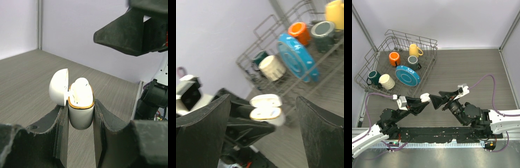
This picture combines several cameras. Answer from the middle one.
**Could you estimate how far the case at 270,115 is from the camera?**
Maybe 20.6 cm.

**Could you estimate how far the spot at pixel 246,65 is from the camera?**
Maybe 77.4 cm.

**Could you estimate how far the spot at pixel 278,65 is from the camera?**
Maybe 58.2 cm.

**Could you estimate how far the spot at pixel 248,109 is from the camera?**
Maybe 24.2 cm.

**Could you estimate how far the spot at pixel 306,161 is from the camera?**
Maybe 37.6 cm.

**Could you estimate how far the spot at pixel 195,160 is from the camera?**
Maybe 8.1 cm.

